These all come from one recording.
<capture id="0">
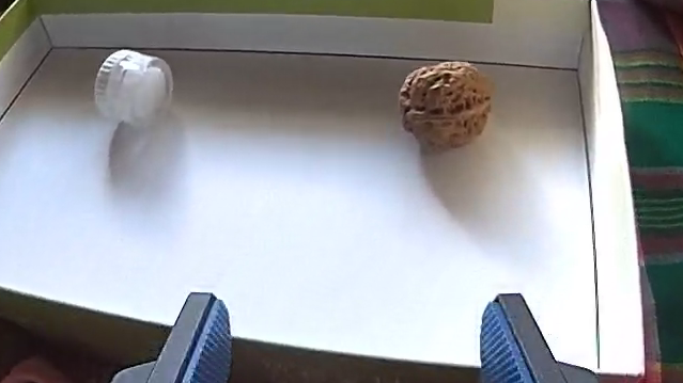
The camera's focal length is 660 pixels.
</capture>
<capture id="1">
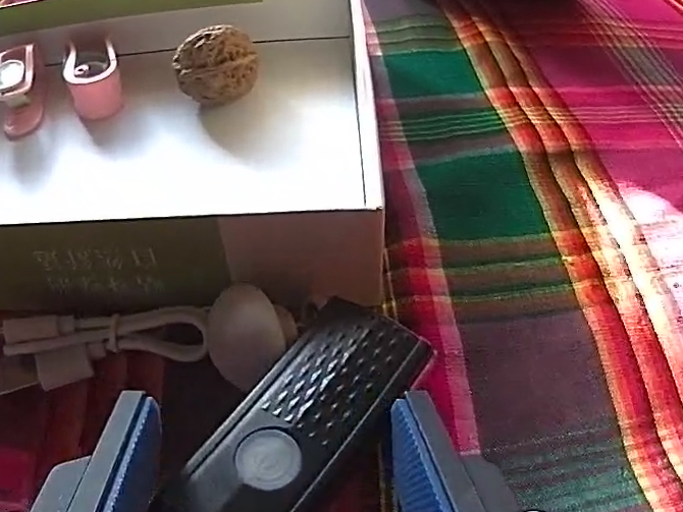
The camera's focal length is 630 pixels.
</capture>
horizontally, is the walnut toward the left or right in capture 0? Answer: Right.
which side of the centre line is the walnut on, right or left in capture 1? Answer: Left.
